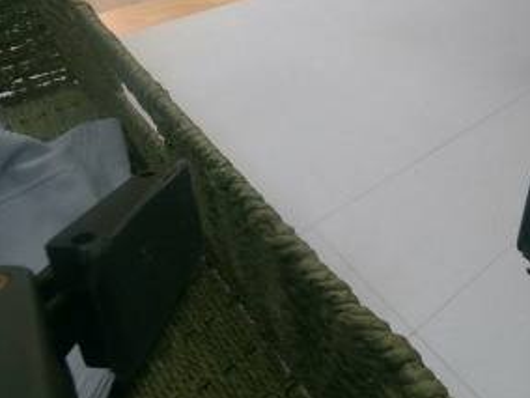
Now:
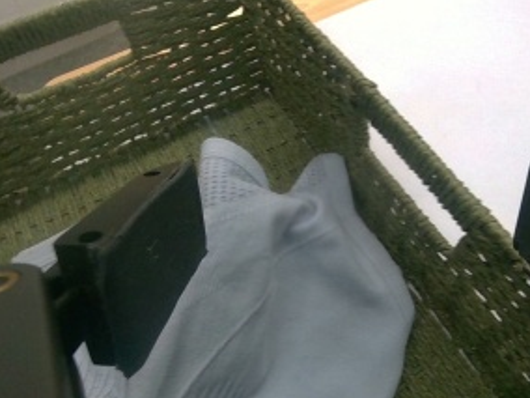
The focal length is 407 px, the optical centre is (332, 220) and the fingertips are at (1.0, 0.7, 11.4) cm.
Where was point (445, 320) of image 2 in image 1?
[226, 277]
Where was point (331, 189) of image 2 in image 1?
[102, 148]
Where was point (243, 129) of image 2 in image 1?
[39, 115]
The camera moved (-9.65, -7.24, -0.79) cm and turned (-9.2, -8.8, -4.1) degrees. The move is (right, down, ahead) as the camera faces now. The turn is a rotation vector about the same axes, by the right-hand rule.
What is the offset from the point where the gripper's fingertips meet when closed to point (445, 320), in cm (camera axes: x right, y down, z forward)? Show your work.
Same point in image 1: (226, 277)
Lens distortion: small
Without the rotation = (226, 277) rotated by (9.2, 8.8, 4.1) degrees = (290, 205)
Disparity in x = 290 − 445 = -155 px
Pixels from centre = 290 − 332 = -42 px
Depth = (focal length × move right − pixels from centre × move ahead) ÷ disparity = (407 × (-9.65) − (-42) × (-0.79)) ÷ (-155) = (-3927.55 − 33.18) ÷ (-155) = -3960.73 ÷ (-155) = 25.6 cm
Right of the camera = (x − centre x) × depth ÷ focal length = (445 − 332) × 25.6 ÷ 407 = 7.1 cm
Down from the camera = (y − centre y) × depth ÷ focal length = (320 − 220) × 25.6 ÷ 407 = 6.3 cm
Offset = (right, down, depth) − fingertips = (7.1, 6.3, 25.6) − (1.0, 0.7, 11.4) = (6.1, 5.6, 14.2) cm
If I closed now, would that point be between the fingertips? no
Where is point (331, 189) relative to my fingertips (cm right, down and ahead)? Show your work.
Same point in image 1: (102, 148)
Lens distortion: small
Without the rotation = (102, 148) rotated by (9.2, 8.8, 4.1) degrees = (178, 72)
Disparity in x = 178 − 331 = -153 px
Pixels from centre = 178 − 332 = -154 px
Depth = (focal length × move right − pixels from centre × move ahead) ÷ disparity = (407 × (-9.65) − (-154) × (-0.79)) ÷ (-153) = (-3927.55 − 121.66) ÷ (-153) = -4049.21 ÷ (-153) = 26.5 cm
Right of the camera = (x − centre x) × depth ÷ focal length = (331 − 332) × 26.5 ÷ 407 = -0.1 cm
Down from the camera = (y − centre y) × depth ÷ focal length = (189 − 220) × 26.5 ÷ 407 = -2.0 cm
Offset = (right, down, depth) − fingertips = (-0.1, -2.0, 26.5) − (1.0, 0.7, 11.4) = (-1.1, -2.7, 15.1) cm
If I closed now, would that point be between the fingertips? no
